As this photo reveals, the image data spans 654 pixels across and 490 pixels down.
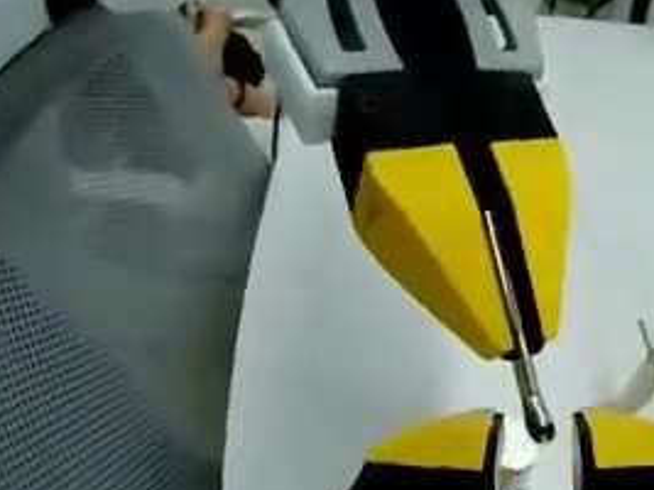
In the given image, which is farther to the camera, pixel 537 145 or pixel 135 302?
pixel 135 302

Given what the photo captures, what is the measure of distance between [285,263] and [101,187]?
0.393 feet

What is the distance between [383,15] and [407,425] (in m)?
0.186

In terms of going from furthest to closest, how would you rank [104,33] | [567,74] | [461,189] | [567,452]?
[567,74], [104,33], [567,452], [461,189]

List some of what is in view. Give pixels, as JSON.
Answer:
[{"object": "cotter pin", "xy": [532, 398]}]

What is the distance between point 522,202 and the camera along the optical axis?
106mm

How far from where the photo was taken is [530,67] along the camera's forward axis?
124 millimetres

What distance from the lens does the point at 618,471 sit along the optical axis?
7.3 centimetres

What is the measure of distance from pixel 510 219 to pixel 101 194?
23.9 cm

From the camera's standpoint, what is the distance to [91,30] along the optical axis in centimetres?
26.6

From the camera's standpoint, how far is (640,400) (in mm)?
188

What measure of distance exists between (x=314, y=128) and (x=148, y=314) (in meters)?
0.206

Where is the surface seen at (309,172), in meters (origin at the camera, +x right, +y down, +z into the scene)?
(-0.013, -0.051, 0.373)

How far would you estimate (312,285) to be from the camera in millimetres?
305

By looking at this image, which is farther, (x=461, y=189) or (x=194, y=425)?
(x=194, y=425)

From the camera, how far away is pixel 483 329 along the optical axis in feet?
0.320

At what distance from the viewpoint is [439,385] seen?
252 millimetres

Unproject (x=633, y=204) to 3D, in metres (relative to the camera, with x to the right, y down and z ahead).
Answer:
(0.209, -0.025, 0.313)
